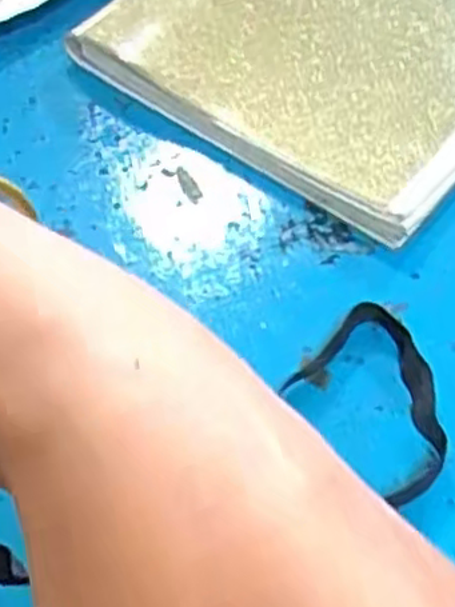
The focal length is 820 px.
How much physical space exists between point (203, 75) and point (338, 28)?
0.064 m

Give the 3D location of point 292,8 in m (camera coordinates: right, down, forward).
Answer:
(0.028, -0.129, 0.350)

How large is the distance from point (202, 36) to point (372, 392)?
0.170m

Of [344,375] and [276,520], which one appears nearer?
[276,520]

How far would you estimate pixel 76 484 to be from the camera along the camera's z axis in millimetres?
108

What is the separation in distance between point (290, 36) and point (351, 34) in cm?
2.7

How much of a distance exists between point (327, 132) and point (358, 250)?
49 mm

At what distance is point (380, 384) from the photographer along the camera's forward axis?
0.887 feet

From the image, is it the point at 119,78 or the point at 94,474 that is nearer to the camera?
the point at 94,474

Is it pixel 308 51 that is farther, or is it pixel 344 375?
pixel 308 51

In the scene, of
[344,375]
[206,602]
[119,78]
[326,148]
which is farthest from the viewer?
[119,78]

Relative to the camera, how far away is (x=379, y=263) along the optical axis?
11.60 inches

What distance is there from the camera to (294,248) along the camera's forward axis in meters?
0.305

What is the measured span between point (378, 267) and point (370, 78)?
0.087m

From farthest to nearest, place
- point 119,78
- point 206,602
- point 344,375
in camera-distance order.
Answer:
point 119,78 → point 344,375 → point 206,602

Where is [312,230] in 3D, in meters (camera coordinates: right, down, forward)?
(0.032, -0.028, 0.307)

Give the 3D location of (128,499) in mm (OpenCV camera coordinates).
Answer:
(-12, 25, 106)

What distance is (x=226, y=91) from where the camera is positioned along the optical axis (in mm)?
326

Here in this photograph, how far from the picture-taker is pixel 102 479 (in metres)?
0.108

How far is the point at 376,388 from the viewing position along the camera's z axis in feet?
0.885

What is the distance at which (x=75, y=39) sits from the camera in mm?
354

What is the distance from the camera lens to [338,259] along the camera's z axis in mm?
300

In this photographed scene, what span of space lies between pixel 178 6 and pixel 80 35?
0.144 ft
